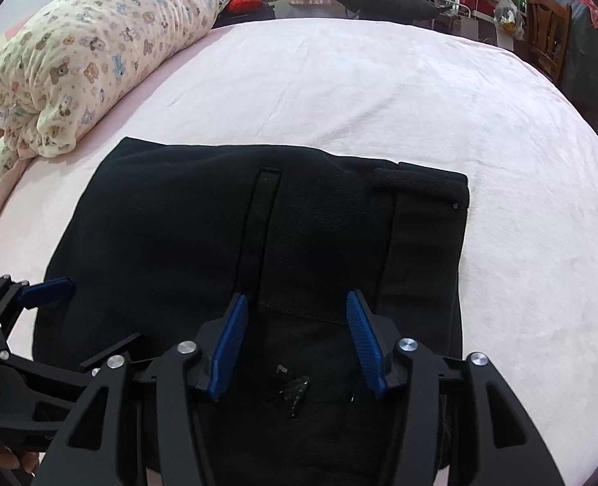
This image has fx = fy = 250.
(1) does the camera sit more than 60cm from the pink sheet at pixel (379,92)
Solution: no
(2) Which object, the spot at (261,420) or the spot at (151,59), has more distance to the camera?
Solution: spot at (151,59)
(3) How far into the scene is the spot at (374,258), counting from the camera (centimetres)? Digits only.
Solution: 12.8
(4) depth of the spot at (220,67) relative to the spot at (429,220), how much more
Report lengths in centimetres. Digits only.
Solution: 23.7
